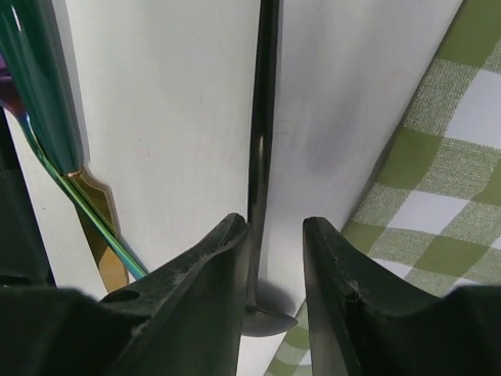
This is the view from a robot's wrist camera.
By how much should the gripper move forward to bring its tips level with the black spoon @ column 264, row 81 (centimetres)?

2 centimetres

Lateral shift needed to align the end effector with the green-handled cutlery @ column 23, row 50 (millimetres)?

left by 74 millimetres

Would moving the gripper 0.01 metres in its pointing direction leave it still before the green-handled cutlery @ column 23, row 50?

yes

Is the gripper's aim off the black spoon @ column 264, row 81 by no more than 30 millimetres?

no

